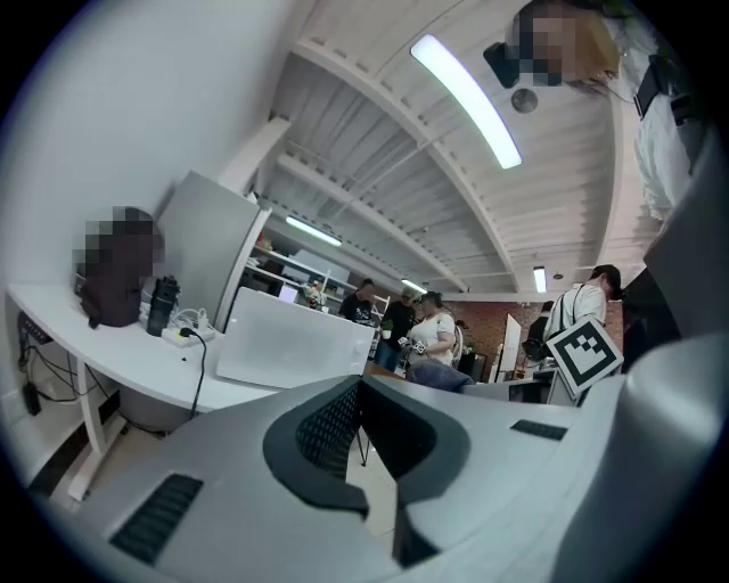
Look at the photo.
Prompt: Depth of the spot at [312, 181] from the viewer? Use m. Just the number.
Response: 2.20

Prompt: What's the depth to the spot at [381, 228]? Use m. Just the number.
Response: 2.94

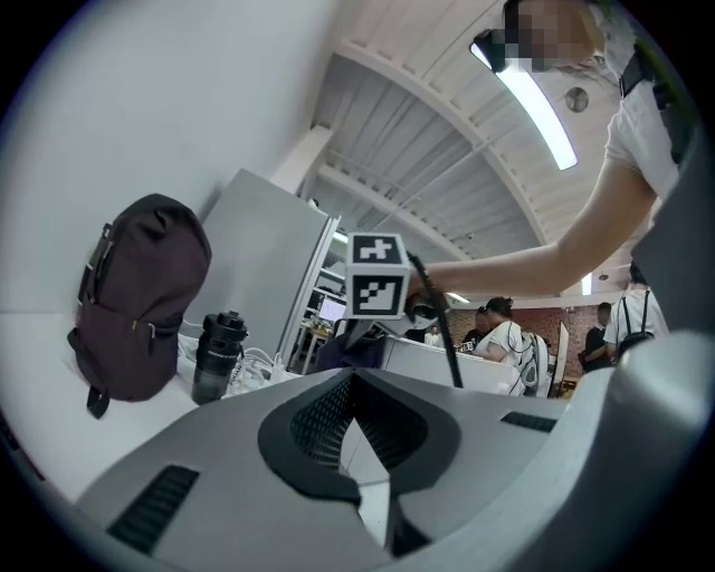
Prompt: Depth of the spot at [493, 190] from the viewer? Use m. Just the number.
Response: 1.55

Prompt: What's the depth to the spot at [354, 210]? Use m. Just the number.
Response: 2.90

